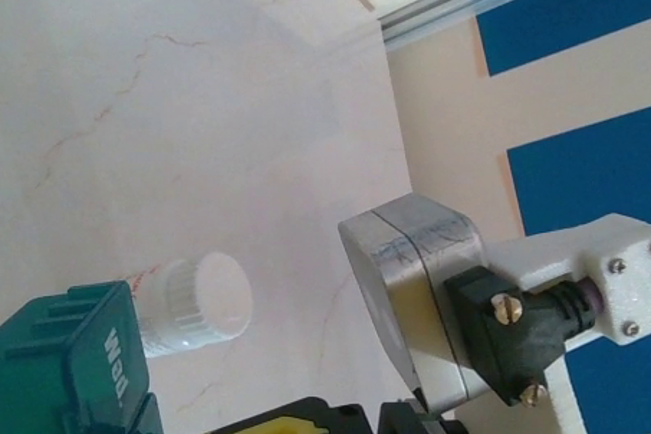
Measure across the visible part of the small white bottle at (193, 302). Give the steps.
True size ≈ 4.0 cm
Edge pixels: (183, 260), (204, 346)
Size in pixels = sqrt((204 - 183)^2 + (346 - 260)^2) = 89 px
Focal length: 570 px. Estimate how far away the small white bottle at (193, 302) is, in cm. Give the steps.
Distance = focal length * true size / size in pixels = 570 * 4.0 / 89 = 25.6 cm
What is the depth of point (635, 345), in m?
0.692
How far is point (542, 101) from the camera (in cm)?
76.9
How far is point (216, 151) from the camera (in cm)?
41.8
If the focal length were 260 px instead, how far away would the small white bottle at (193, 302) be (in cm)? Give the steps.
Distance = focal length * true size / size in pixels = 260 * 4.0 / 89 = 11.7 cm
